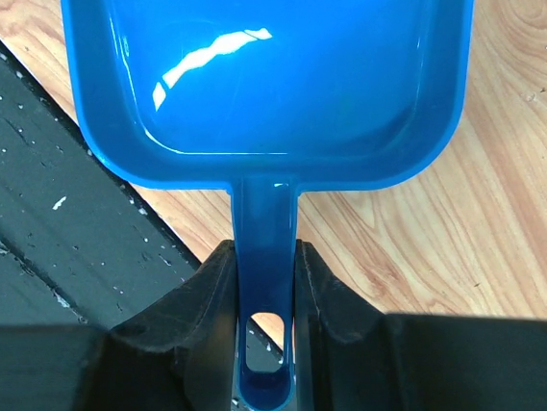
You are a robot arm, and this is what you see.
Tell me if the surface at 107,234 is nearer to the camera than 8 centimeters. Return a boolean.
false

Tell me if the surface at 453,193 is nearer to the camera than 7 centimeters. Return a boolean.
false

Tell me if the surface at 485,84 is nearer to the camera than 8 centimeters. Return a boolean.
false

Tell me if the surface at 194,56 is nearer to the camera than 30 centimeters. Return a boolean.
true

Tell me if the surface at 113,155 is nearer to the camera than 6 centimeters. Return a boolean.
false

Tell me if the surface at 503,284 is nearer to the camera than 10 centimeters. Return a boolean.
false

